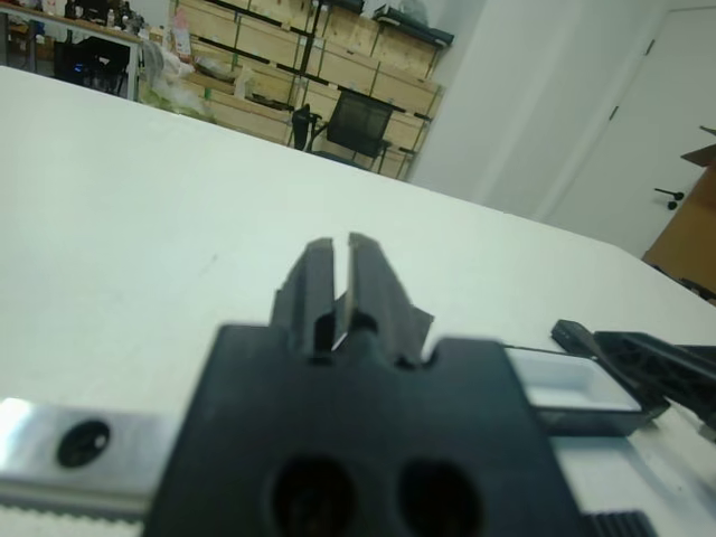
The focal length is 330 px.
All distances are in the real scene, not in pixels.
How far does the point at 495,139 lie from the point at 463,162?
285mm

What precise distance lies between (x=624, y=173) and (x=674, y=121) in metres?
0.406

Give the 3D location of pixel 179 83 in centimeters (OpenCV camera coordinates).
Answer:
(-104.4, -123.1, 217.0)

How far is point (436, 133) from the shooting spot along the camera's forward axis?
2.643 meters

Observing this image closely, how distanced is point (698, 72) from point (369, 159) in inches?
85.25

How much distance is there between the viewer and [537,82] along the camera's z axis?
247.0cm

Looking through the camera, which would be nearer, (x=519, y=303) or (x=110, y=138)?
(x=519, y=303)

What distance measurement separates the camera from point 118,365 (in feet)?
0.450

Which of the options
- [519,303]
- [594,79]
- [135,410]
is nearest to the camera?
[135,410]

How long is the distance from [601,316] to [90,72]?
3730 millimetres

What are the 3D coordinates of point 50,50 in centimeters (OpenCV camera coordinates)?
(-241.0, -184.0, 267.4)

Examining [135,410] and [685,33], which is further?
[685,33]

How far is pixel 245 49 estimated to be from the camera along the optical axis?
248.0 cm

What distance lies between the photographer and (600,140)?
8.427 ft

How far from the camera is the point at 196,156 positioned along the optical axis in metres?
0.420

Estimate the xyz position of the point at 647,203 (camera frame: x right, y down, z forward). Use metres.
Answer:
(2.025, -0.438, 2.126)

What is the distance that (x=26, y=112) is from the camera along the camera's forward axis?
371 mm

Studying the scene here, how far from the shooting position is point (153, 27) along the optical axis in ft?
8.547

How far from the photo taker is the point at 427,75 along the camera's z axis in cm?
274.1

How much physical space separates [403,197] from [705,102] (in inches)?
103.98

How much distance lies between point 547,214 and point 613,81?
107.3 centimetres

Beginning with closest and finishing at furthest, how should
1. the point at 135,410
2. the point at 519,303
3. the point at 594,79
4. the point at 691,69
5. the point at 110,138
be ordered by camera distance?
the point at 135,410 < the point at 519,303 < the point at 110,138 < the point at 691,69 < the point at 594,79

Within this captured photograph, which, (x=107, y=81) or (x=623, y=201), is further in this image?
(x=107, y=81)
